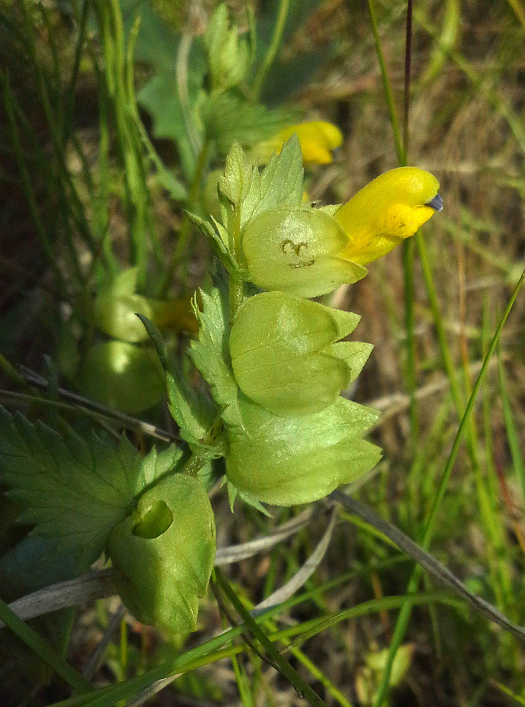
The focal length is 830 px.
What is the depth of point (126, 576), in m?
0.085
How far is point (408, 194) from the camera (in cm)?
8.4
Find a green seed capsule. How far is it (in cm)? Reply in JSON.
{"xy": [165, 553], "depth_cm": 8.3}
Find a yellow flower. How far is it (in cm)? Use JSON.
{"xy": [338, 235], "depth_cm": 8.2}
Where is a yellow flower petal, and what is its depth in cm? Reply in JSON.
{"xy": [388, 212], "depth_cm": 8.4}
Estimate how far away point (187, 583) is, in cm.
8.3
